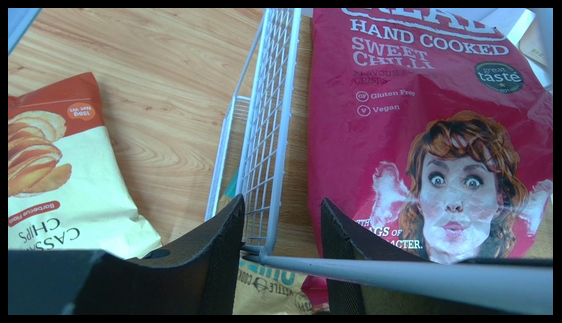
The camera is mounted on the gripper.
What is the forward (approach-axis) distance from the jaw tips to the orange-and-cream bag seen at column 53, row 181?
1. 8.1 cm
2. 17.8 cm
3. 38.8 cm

1. 8.1 cm

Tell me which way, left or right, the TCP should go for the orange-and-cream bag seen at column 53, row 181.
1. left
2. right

1. left

